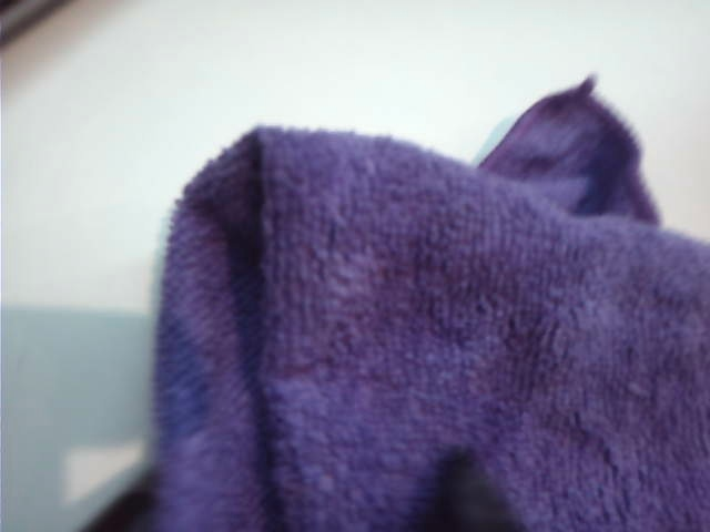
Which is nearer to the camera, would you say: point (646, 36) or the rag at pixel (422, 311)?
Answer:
the rag at pixel (422, 311)
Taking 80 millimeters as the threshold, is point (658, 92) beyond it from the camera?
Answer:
yes
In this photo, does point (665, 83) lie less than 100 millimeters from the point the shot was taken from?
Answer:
no
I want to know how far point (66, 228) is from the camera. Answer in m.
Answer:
roughly 0.105 meters
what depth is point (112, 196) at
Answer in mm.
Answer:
roughly 110 millimeters
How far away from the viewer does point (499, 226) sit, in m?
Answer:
roughly 0.100 meters
